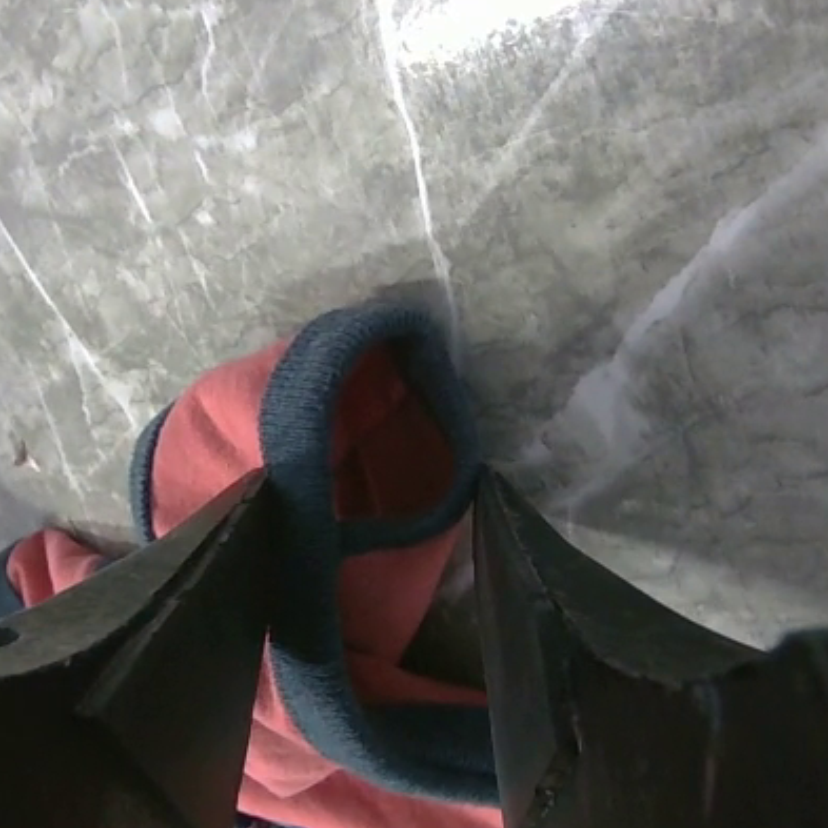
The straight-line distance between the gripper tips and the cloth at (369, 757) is 1.9 in.
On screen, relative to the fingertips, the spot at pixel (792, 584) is lower.
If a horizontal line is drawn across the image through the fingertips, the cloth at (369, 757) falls below it.
